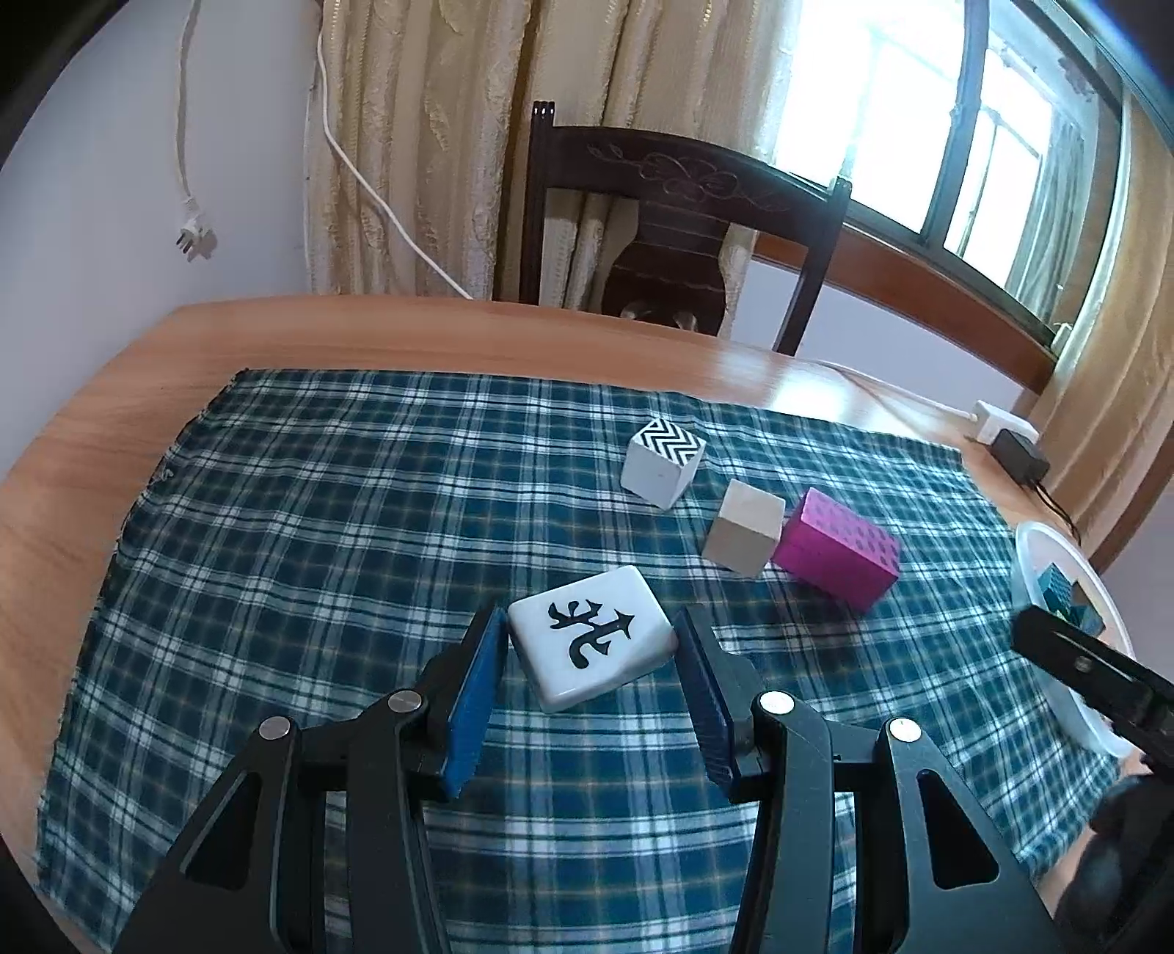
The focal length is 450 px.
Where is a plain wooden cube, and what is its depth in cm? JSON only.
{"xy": [748, 525], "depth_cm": 18.8}
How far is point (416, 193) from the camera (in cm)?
55.0
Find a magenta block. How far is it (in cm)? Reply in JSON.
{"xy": [829, 544], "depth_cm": 18.9}
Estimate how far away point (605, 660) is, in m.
0.10
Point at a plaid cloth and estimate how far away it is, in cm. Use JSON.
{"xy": [328, 525], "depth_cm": 18.5}
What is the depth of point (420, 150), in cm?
49.9
